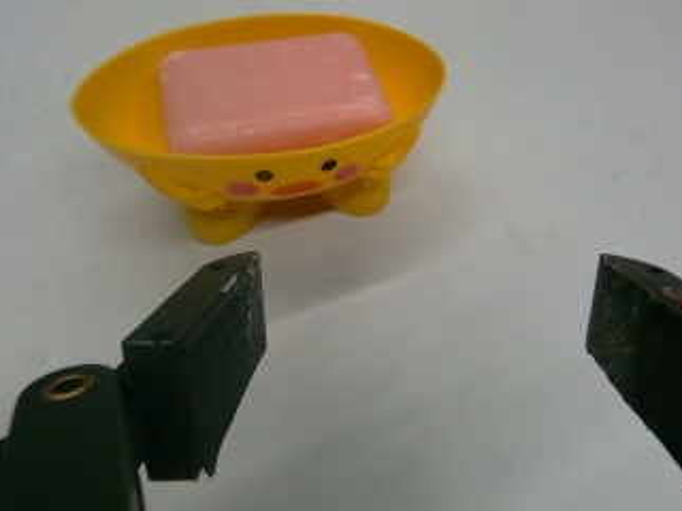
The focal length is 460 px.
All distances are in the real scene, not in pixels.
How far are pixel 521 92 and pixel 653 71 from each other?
9.5cm

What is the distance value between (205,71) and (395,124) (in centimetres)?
6.9

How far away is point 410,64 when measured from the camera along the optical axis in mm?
183

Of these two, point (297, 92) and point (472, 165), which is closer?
point (297, 92)

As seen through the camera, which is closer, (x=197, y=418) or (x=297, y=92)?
(x=197, y=418)

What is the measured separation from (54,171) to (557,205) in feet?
0.74

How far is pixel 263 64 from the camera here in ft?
0.55

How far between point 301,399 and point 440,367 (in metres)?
0.05

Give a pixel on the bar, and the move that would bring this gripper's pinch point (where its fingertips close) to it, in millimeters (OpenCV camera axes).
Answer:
(271,90), offset (-43, -64, 48)

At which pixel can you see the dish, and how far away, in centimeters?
(282, 177), 15.2 centimeters

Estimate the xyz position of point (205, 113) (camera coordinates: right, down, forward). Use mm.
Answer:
(-43, -46, 153)

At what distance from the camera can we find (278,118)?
0.504 feet

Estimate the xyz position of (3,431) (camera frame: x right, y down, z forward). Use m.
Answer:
(-0.107, 0.056, 0.157)

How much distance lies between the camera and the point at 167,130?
0.15m

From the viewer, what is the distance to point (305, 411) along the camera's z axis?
16.0 cm

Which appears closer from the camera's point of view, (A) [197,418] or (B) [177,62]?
(A) [197,418]

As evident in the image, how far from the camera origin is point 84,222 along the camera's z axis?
199 millimetres

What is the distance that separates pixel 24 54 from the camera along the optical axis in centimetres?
25.3

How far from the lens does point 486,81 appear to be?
0.832 ft
